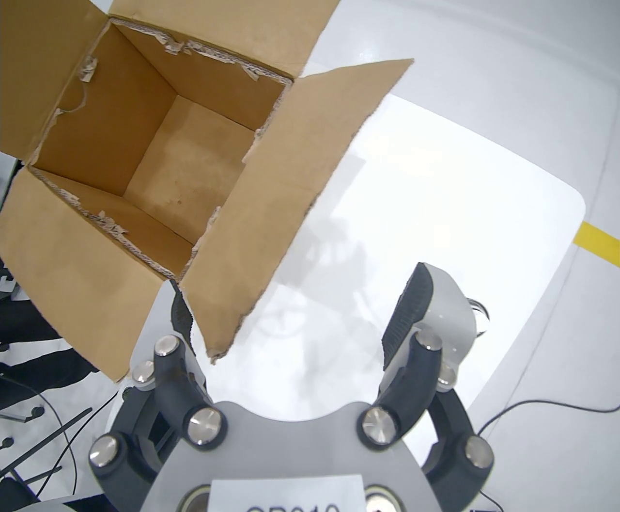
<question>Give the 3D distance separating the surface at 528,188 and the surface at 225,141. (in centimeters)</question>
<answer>48.5 cm</answer>
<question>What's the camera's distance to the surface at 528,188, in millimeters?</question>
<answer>326 mm</answer>
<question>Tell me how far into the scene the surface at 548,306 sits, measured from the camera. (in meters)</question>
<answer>0.812 m</answer>
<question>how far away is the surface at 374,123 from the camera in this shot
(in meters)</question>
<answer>0.369 m</answer>
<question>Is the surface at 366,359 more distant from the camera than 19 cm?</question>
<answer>yes</answer>
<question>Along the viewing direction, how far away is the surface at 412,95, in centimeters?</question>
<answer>96.0 cm</answer>
